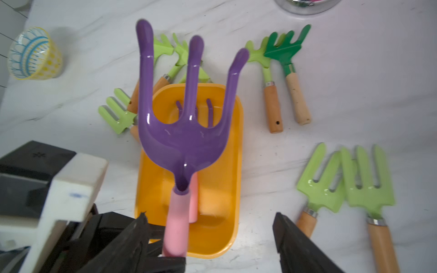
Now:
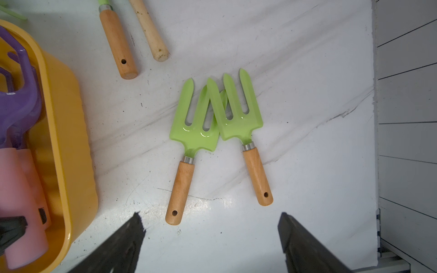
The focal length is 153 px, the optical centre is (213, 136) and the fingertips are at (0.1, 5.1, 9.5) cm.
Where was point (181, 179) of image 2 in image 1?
[305, 228]
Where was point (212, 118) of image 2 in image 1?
[340, 181]
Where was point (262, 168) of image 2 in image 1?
[393, 249]
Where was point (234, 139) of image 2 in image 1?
[360, 209]
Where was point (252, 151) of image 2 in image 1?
[382, 228]
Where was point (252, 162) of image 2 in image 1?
[380, 239]
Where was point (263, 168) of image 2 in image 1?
[393, 250]
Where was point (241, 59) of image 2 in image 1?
[376, 137]
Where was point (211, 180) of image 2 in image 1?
[326, 239]
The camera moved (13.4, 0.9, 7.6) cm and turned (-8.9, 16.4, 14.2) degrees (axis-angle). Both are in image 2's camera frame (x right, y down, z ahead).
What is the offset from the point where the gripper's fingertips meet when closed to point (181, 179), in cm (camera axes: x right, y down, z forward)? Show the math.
Same point in image 1: (305, 228)
Lens distortion: small
Corrected for the turn = (305, 228) rotated by (8.9, -16.4, -14.2) degrees = (262, 174)
Disparity in x = 262 - 181 = 81 px
Pixels from centre = 262 - 213 = 49 px
Depth = (focal length × move right - pixels from centre × move ahead) / disparity = (153 × 13.4 - 49 × 7.6) / 81 = (2050.2 - 372.4) / 81 = 1677.8 / 81 = 20.7 cm
Right of the camera ≈ -4.4 cm
Down from the camera ≈ 5.4 cm
Offset = (right, down, depth) - fingertips = (-4.4, 5.4, 20.7) - (0.1, 5.1, 9.5) = (-4.5, 0.3, 11.2) cm
If I closed now, would that point be between the fingertips? no
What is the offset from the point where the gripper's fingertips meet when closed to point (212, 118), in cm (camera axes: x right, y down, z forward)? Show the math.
Same point in image 1: (340, 181)
Lens distortion: small
Corrected for the turn = (340, 181) rotated by (8.9, -16.4, -14.2) degrees = (281, 129)
Disparity in x = 281 - 212 = 69 px
Pixels from centre = 281 - 213 = 68 px
Depth = (focal length × move right - pixels from centre × move ahead) / disparity = (153 × 13.4 - 68 × 7.6) / 69 = (2050.2 - 516.8) / 69 = 1533.4 / 69 = 22.2 cm
Right of the camera = (x - centre x) × depth / focal length = (212 - 213) × 22.2 / 153 = -0.1 cm
Down from the camera = (y - centre y) × depth / focal length = (118 - 136) × 22.2 / 153 = -2.6 cm
Offset = (right, down, depth) - fingertips = (-0.1, -2.6, 22.2) - (0.1, 5.1, 9.5) = (-0.2, -7.7, 12.7) cm
If I closed now, would that point be between the fingertips? no
